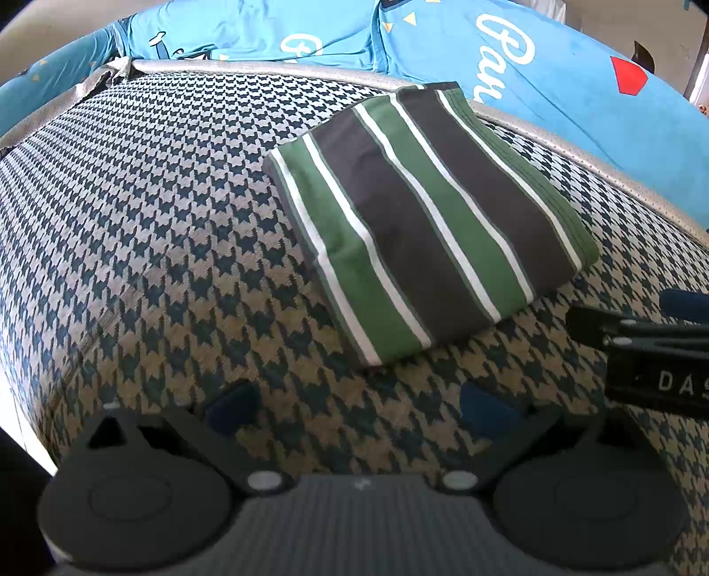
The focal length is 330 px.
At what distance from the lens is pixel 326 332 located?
17.6 centimetres

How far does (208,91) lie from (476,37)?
38.1cm

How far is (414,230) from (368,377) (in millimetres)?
92

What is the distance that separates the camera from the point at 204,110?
0.332 metres

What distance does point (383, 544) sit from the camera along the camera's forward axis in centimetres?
4.4

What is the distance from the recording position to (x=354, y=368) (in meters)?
0.163

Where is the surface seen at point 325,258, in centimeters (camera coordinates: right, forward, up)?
(-2.0, 18.2, 2.6)

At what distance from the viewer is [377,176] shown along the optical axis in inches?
8.11

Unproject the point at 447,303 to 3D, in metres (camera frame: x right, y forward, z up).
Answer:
(0.048, 0.179, 0.001)

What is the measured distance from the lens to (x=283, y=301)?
18.5 cm

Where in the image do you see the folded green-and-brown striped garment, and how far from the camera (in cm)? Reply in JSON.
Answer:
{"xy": [426, 221], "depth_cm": 19.6}

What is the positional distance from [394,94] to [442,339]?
0.643ft

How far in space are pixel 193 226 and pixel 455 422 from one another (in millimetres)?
218

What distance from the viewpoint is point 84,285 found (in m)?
0.178

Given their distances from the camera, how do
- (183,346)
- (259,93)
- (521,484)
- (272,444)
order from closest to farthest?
(521,484), (272,444), (183,346), (259,93)

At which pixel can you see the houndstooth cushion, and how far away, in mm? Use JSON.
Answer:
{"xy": [155, 221], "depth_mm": 221}

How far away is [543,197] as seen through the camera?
201mm

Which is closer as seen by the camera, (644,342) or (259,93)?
(644,342)

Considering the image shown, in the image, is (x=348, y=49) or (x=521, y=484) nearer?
(x=521, y=484)
